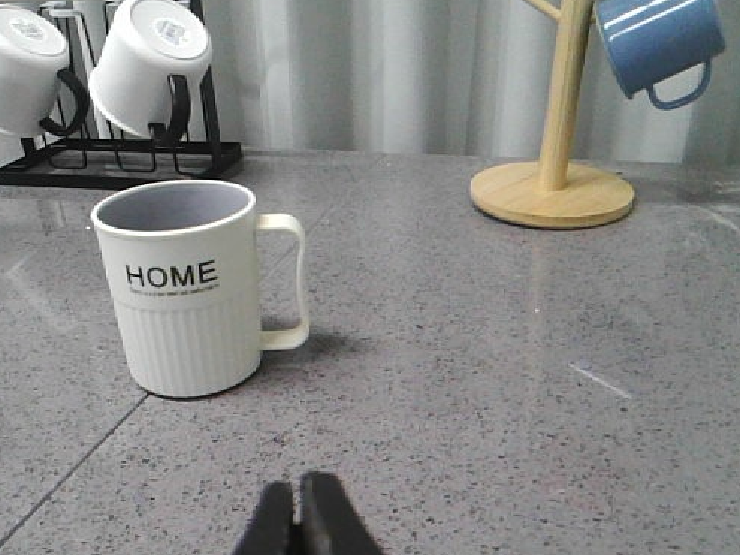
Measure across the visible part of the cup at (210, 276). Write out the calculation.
Real span ≈ 11.4 cm
Edge pixels: (186, 180), (237, 383)
Span in pixels = sqrt((237 - 186)^2 + (383 - 180)^2) = 209 px
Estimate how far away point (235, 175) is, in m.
0.738
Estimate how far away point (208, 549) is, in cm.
30.0
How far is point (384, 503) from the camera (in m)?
0.316
